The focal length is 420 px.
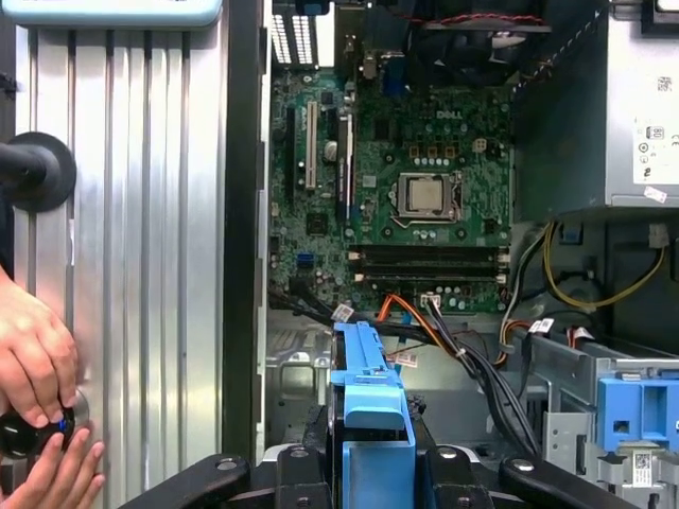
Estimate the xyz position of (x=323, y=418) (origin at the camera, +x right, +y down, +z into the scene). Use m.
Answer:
(-0.005, 0.055, 0.147)

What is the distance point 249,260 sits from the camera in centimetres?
26.8

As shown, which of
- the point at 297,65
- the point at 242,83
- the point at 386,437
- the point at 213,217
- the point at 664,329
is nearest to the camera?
the point at 386,437

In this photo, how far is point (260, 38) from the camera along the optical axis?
271 mm

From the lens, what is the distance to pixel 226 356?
267mm

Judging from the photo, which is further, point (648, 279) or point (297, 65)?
point (297, 65)

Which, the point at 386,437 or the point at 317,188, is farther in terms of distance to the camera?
the point at 317,188

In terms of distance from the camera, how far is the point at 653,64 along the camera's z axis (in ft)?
0.944

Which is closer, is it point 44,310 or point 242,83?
point 242,83

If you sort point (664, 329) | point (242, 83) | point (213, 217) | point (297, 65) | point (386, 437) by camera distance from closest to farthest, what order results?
1. point (386, 437)
2. point (242, 83)
3. point (664, 329)
4. point (297, 65)
5. point (213, 217)

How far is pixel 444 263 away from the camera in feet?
1.385

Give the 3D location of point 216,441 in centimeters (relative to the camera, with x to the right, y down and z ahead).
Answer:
(-12.9, 19.2, 44.4)

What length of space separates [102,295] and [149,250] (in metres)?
0.069

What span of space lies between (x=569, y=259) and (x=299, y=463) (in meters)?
0.420

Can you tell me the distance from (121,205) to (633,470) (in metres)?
0.500

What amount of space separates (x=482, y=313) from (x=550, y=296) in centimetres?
7.2

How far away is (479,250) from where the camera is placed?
1.386 ft

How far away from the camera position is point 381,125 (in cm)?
42.4

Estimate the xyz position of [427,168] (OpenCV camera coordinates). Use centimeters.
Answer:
(9.0, -9.4, 42.6)

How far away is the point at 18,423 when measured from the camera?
388mm

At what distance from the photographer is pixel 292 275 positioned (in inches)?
16.57

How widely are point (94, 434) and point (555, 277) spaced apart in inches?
20.17

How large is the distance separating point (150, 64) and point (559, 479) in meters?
0.498
